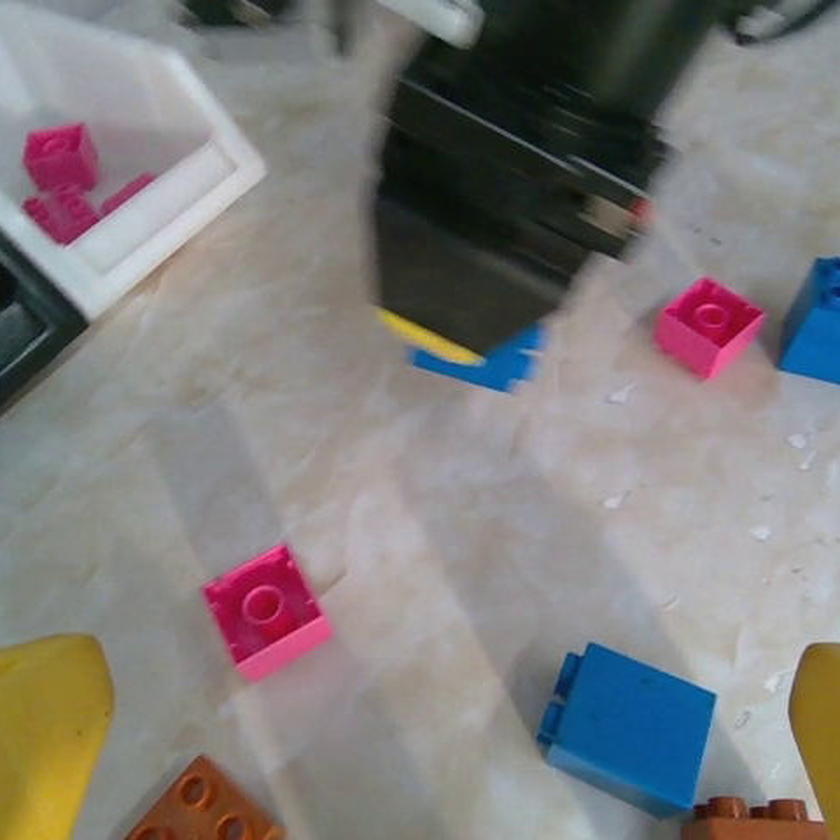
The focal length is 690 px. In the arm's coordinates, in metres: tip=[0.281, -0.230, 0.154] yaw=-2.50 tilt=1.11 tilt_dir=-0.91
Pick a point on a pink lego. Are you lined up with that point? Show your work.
Pink lego: at (265, 608)
Where the gripper would land if lowered vertically: (462, 826)
Gap right in the image: about -0.065 m
Gap up in the image: about 0.061 m
Image right, in the arm's axes = (cos(yaw), sin(yaw)) = (cos(-2.50), sin(-2.50)) = (-0.801, -0.598)
Image up, in the arm's axes = (-sin(yaw), cos(yaw)) = (0.598, -0.801)
Move = gap right * image right + gap up * image up = -0.065 * (-0.801, -0.598) + 0.061 * (0.598, -0.801) = (0.089, -0.010) m
New position = tip + move = (0.281, -0.230) + (0.089, -0.010) = (0.370, -0.240) m
Length of the move = sqrt(0.089^2 + (-0.010)^2) = 0.090 m
Lined up (within 0.02 m)? 0.090 >= 0.02, so no
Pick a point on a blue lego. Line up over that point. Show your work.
Blue lego: at (630, 727)
Where the gripper would land if lowered vertically: (462, 826)
Gap right in the image: about 0.048 m
Gap up in the image: about 0.020 m
Image right, in the arm's axes = (cos(yaw), sin(yaw)) = (cos(-2.50), sin(-2.50)) = (-0.801, -0.598)
Image up, in the arm's axes = (-sin(yaw), cos(yaw)) = (0.598, -0.801)
Move = gap right * image right + gap up * image up = 0.048 * (-0.801, -0.598) + 0.020 * (0.598, -0.801) = (-0.026, -0.045) m
New position = tip + move = (0.281, -0.230) + (-0.026, -0.045) = (0.255, -0.275) m
Length of the move = sqrt((-0.026)^2 + (-0.045)^2) = 0.052 m
Lined up to begin with (within 0.02 m)? 0.052 >= 0.02, so no
